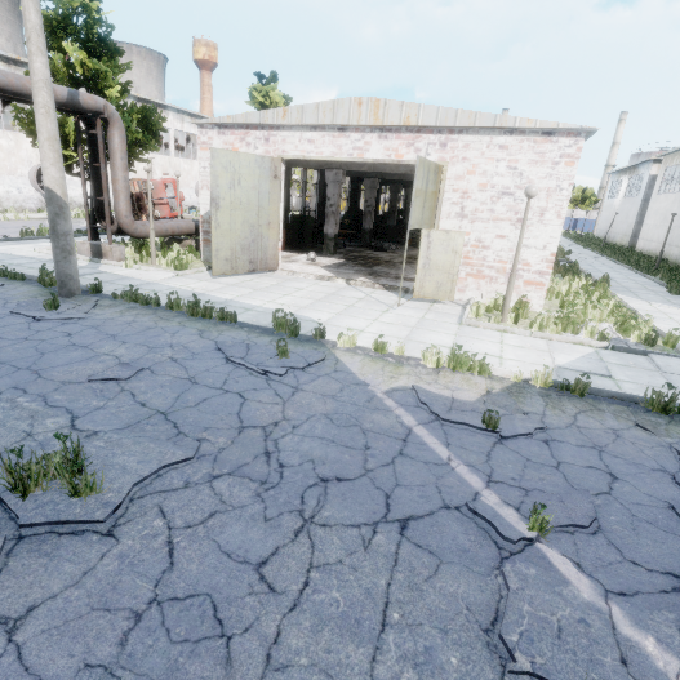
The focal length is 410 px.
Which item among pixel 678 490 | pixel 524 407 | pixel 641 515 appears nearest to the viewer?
pixel 641 515

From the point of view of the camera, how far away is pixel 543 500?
441 centimetres

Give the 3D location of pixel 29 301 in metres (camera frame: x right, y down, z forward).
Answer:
(-7.14, -0.89, 9.30)

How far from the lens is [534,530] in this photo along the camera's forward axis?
157 inches

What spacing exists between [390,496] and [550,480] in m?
1.94

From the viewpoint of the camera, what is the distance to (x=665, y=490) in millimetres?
4775

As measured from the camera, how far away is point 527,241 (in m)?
12.3

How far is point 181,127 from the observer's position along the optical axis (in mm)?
41762

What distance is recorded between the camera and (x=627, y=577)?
358 cm

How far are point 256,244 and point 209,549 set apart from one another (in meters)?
12.2

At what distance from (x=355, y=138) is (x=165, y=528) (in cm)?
1267

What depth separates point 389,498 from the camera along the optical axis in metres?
4.24

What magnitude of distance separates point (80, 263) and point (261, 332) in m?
9.38

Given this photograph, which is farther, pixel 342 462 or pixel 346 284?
pixel 346 284

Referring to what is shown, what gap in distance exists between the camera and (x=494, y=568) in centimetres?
354

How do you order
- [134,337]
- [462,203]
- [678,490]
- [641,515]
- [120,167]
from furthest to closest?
[120,167], [462,203], [134,337], [678,490], [641,515]

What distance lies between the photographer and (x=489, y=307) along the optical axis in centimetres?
1199

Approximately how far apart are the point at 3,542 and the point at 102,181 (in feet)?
46.5

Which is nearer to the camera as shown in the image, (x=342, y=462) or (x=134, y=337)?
(x=342, y=462)

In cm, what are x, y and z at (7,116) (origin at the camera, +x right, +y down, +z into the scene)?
(-3525, -2362, 4273)

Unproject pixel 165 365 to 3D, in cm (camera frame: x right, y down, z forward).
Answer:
(-291, 43, 682)

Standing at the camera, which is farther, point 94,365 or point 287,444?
point 94,365

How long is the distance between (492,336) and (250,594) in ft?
27.2
